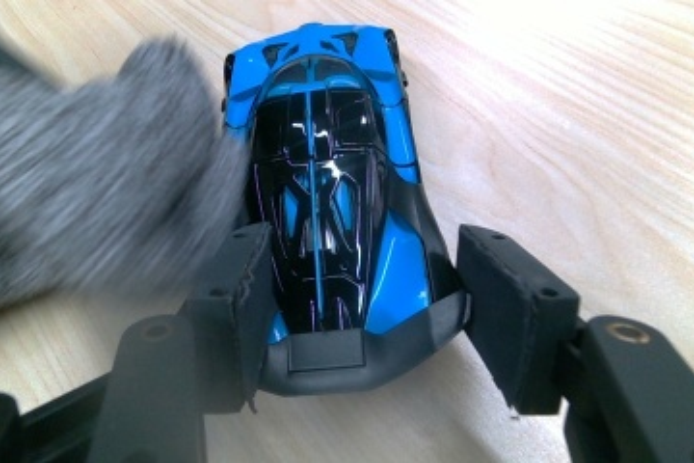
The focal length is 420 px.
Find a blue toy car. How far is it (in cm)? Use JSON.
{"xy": [371, 296], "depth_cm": 10.5}
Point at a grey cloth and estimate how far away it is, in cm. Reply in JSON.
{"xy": [101, 168], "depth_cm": 10.4}
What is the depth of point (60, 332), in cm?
14.1
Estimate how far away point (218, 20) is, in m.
0.217
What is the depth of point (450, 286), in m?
0.089
